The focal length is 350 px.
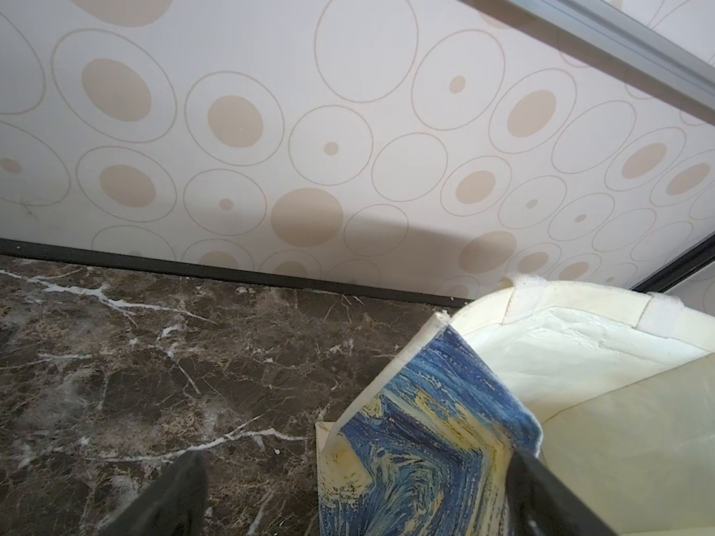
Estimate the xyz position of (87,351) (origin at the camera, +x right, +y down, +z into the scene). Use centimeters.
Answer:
(-30.0, 8.7, 38.2)

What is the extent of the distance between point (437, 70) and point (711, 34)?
305mm

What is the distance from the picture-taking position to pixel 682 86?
1.268ft

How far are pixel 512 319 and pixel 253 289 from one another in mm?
367

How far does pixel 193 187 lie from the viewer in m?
0.43

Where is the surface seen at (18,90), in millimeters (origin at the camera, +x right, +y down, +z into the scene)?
(-320, -157, 326)

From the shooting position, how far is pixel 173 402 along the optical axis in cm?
38.4

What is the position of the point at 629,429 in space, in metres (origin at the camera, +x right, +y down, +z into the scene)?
(0.307, 0.171, 0.389)

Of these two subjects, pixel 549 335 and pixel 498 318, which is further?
pixel 549 335

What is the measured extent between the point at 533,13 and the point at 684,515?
467 millimetres

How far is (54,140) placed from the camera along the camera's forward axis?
365 mm

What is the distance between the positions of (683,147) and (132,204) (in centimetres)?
76.4

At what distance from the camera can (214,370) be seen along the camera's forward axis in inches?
16.58

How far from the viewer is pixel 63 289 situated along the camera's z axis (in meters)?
0.41

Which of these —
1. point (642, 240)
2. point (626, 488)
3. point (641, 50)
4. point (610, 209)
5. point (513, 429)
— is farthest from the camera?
point (642, 240)

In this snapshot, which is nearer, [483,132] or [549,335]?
[549,335]

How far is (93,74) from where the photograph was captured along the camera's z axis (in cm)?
32.6

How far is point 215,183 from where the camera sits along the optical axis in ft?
1.43

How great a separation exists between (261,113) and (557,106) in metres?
0.35

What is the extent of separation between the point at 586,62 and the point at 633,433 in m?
0.39

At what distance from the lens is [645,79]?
41.5 centimetres

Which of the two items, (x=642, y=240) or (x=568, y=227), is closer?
(x=568, y=227)

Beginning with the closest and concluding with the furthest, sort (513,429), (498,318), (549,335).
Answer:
(513,429) < (498,318) < (549,335)
